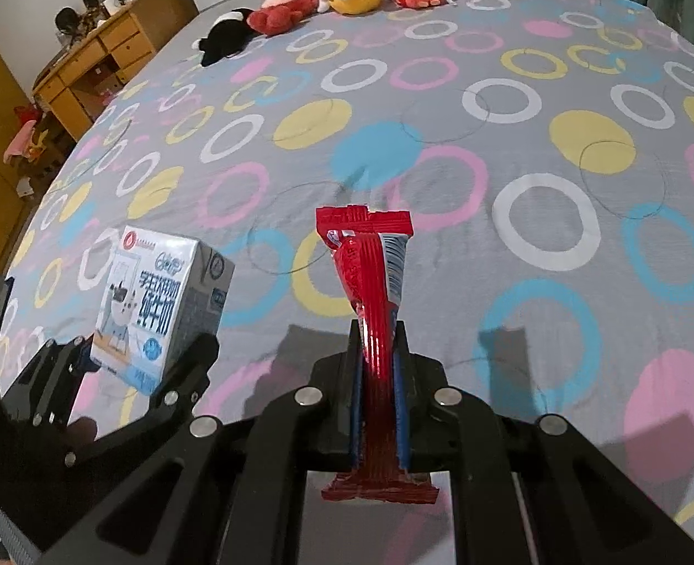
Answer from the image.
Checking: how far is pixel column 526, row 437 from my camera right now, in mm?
Approx. 66 mm
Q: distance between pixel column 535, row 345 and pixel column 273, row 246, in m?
Approx. 0.248 m
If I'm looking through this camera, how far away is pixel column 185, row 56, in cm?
Approx. 88.1 cm
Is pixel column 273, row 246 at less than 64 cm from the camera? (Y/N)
Y
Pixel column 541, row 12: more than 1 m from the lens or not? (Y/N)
N
